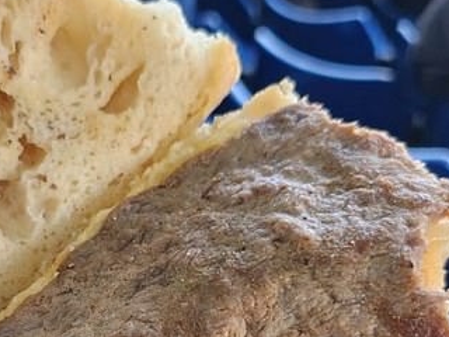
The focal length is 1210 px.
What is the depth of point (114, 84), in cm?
153.4
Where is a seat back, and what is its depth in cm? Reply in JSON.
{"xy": [336, 84], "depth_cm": 306.6}
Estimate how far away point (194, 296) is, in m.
1.365
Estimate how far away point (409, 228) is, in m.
1.373
